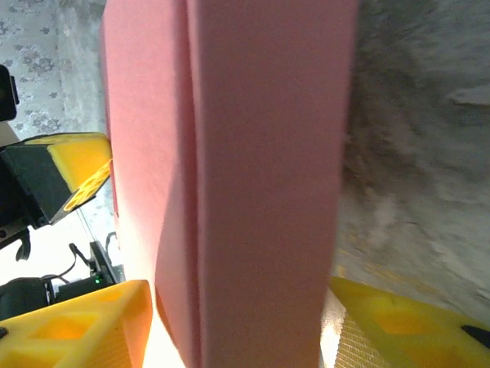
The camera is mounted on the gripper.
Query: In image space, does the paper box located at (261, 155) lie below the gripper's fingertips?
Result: no
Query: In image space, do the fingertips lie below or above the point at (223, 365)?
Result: above
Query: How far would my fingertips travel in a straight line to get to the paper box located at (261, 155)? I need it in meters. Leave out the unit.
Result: 0.05
